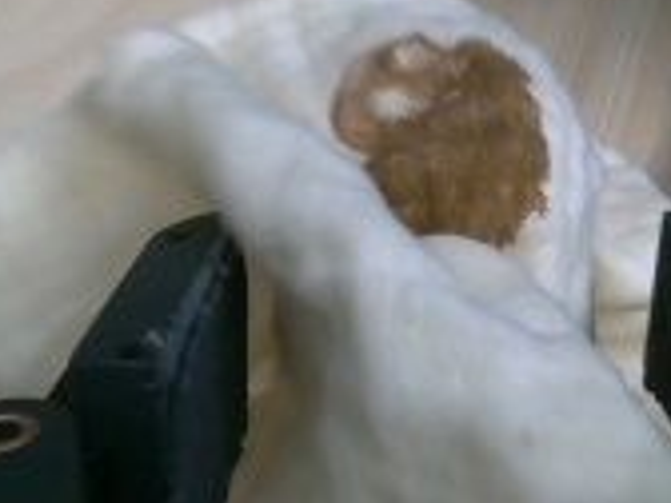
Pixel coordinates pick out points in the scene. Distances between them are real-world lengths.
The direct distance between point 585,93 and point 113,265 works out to 13 centimeters.
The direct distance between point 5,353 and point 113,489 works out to 7 centimeters.
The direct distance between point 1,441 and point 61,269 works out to 6 centimeters.
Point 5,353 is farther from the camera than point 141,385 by 6 centimeters.
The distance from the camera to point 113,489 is 7 centimeters.
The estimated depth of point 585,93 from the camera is 21 centimeters.
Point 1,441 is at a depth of 7 centimeters.
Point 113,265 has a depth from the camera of 13 centimeters.
